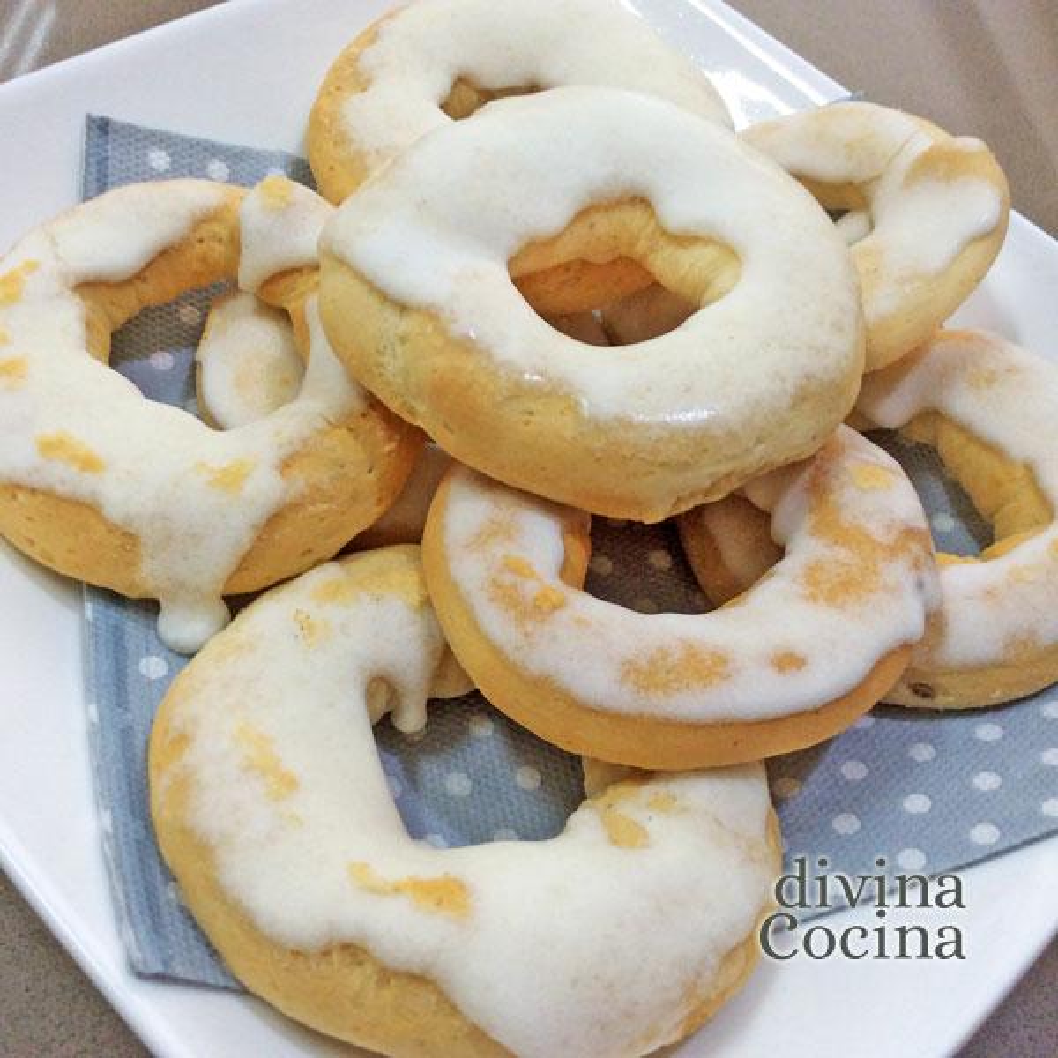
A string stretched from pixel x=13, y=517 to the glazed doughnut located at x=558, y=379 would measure 9.4 cm.
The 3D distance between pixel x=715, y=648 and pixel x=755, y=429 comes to 3.4 cm.
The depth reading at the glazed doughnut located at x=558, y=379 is 30.9 cm.
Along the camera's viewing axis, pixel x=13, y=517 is 33.4 cm out.
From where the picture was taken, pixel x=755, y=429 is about 31.2 cm away.
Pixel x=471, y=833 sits 33.1 cm from the camera.
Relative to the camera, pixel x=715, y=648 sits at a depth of 31.0 cm.
